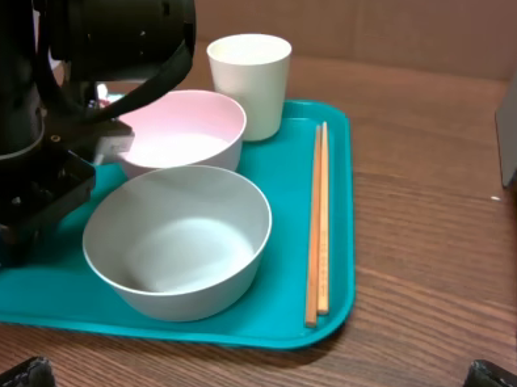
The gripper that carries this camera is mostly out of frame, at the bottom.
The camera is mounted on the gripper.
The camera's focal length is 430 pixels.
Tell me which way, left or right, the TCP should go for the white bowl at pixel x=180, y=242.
Left, judging by the image.
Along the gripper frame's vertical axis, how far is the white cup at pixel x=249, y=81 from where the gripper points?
It's 3.1 cm up in the gripper's frame.
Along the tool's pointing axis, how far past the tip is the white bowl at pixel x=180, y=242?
21.6 cm ahead.
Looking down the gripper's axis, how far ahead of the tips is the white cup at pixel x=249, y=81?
32.7 cm or so.
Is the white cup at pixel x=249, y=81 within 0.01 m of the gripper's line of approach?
No
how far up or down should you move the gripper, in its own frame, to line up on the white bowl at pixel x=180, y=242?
Go 7.3 cm down.
